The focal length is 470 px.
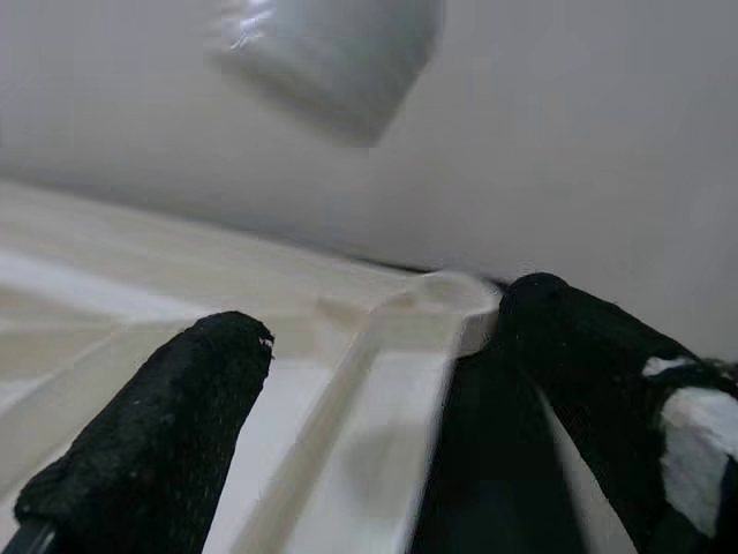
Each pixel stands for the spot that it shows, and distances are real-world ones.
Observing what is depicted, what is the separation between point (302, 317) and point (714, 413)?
22.3 cm

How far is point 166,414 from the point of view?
62 mm

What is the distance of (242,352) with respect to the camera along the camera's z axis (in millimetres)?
86

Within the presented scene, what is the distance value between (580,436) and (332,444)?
130mm

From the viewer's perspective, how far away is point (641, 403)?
0.209 feet

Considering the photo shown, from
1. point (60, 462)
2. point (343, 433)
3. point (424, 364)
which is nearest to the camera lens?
point (60, 462)

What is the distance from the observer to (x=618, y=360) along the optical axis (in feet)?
0.221

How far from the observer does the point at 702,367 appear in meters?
0.061

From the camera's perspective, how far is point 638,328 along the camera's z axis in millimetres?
72

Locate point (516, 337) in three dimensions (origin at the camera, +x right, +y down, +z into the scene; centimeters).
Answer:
(2.9, 1.3, 9.7)

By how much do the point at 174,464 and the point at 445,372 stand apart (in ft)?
0.599

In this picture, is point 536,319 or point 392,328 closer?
point 536,319

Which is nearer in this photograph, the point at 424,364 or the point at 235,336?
the point at 235,336

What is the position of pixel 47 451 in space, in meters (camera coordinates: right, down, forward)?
(-0.134, 0.072, 0.189)

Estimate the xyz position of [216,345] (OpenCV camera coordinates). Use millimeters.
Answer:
(-27, 12, 80)

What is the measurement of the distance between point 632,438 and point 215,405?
6.2cm

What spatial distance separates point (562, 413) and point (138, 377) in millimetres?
71

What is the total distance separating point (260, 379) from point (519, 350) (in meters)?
0.053

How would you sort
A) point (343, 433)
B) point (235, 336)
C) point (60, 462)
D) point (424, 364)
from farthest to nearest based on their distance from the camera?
point (424, 364)
point (343, 433)
point (235, 336)
point (60, 462)

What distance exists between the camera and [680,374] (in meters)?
0.061

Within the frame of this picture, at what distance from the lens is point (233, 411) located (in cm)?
8.1

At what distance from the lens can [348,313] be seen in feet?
0.861

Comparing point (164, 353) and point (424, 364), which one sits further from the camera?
point (424, 364)
